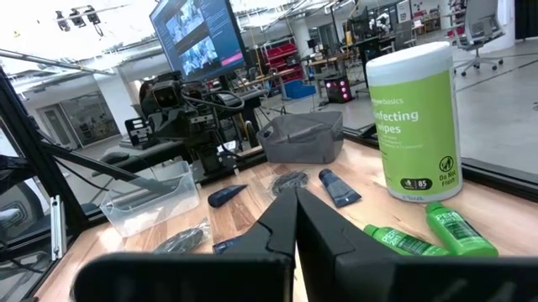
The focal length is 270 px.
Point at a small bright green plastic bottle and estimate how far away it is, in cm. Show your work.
Pixel: (464, 242)
Opposite edges: (446, 247), (468, 223)
Span in the image = √((468 - 446)² + (247 - 223)²) = 33 px
Physical span ≈ 3.8 cm
Depth = focal length · physical span / span in the image = 270 · 3.8 / 33 = 31.1 cm
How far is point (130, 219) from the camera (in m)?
0.58
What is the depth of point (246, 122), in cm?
159.9
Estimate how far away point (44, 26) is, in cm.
401.3
